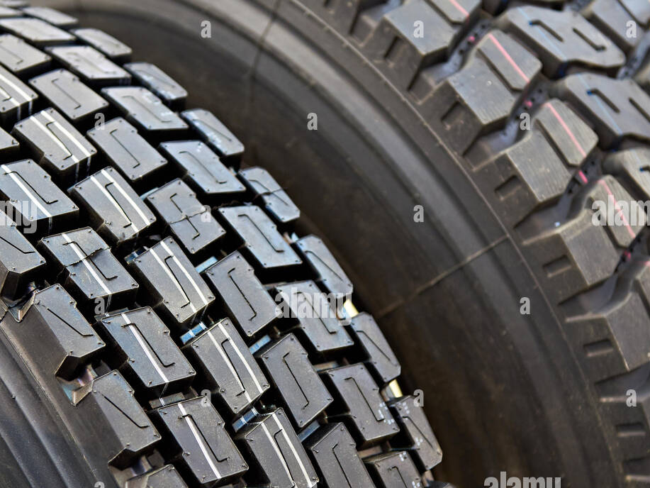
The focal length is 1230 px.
<question>What's the depth to the tread block at (562,40)? Use cm. Format: JSON</question>
<answer>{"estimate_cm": 70.5}</answer>
<question>How far from the tread block at (562,40) is the surface at (467,47)? Use cm. Format: JSON</question>
<answer>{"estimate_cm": 5.5}</answer>
<question>Along the viewing direction, how far away is the surface at (467,47)? Use cm. Format: JSON</question>
<answer>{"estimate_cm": 70.2}</answer>
<question>Please report the distance between the lens and the surface at (385,245). Use cm. Format: JSON</question>
<answer>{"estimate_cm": 71.7}</answer>
<question>Estimate the distance from the camera to the surface at (585,485). Use cm. Format: JSON</question>
<answer>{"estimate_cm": 70.1}</answer>
<question>Does the gap between the lens and the surface at (62,104) exceed 100cm? Format: JSON</question>
<answer>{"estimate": false}</answer>
